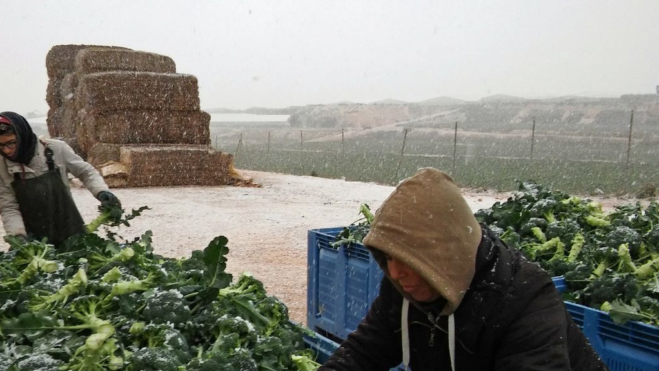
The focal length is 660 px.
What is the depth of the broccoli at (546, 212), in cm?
476.2
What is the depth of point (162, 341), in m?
2.48
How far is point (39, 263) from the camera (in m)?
3.37
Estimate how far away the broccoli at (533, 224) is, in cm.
455.9
